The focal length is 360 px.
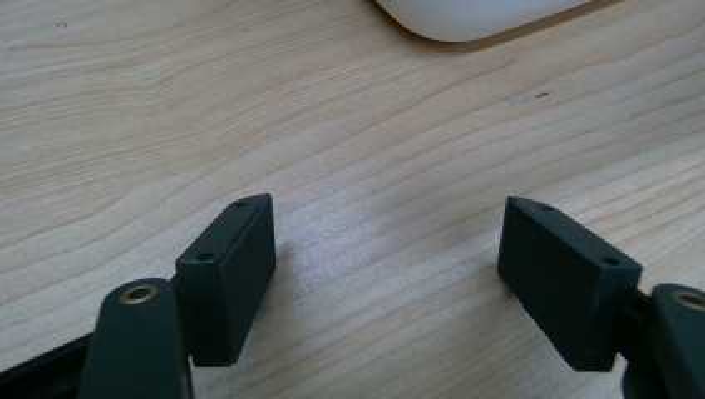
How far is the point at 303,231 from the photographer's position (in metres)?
0.113

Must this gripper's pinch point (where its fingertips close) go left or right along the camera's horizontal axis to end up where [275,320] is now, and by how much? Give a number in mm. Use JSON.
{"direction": "left", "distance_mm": 31}

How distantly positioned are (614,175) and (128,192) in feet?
0.540

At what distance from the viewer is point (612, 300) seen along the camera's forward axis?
6.1 centimetres

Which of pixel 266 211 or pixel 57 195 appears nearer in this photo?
pixel 266 211

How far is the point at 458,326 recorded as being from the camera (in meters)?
0.099

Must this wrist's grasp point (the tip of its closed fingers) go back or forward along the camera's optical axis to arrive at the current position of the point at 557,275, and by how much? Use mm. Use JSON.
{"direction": "back", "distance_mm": 43}

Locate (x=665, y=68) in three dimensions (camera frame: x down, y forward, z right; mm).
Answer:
(-55, 149, 130)

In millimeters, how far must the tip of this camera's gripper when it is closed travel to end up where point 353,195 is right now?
14

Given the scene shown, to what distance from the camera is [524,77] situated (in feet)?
0.481

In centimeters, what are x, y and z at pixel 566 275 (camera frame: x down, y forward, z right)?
(1.4, 6.8, 4.1)

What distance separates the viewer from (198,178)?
0.122 metres

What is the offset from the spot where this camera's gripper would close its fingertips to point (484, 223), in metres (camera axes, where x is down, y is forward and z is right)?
(0.000, 0.001, 0.032)

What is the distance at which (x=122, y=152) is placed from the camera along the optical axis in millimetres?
127

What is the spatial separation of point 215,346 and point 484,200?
0.090 m

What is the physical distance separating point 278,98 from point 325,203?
5.0 centimetres

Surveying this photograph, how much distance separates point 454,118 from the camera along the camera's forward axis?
0.136 metres

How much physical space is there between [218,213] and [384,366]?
0.068 meters

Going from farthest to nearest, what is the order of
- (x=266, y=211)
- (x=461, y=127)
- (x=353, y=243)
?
(x=461, y=127) > (x=353, y=243) > (x=266, y=211)

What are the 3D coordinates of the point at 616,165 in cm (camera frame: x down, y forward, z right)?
(-1.2, 12.5, 9.2)

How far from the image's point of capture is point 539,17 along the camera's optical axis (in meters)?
0.147

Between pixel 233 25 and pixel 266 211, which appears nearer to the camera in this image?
pixel 266 211

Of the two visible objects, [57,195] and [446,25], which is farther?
[446,25]

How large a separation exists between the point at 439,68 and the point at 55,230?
0.148 meters

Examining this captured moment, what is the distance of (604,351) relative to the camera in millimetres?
64

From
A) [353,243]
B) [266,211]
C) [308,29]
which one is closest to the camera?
[266,211]

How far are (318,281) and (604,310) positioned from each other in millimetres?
69
